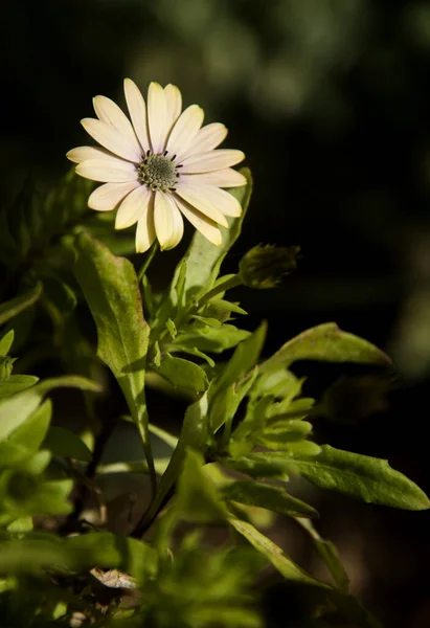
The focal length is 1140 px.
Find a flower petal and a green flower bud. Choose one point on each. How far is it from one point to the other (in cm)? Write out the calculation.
Flower petal: pixel (137, 112), depth ≈ 32.3 cm
Green flower bud: pixel (267, 265), depth ≈ 30.2 cm
Offset in the image plane ≈ 5.7 cm
Depth offset = 32.3 - 30.2 = 2.1 cm
Straight-line distance = √(offset in the image plane² + depth offset²) = √(5.7² + 2.1²) = 6.1 cm
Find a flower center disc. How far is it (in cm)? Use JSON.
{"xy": [157, 173], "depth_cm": 32.6}
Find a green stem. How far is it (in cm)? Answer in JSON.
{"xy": [222, 288], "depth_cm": 31.2}
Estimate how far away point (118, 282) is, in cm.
30.5
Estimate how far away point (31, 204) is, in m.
0.37
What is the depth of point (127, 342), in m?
0.32
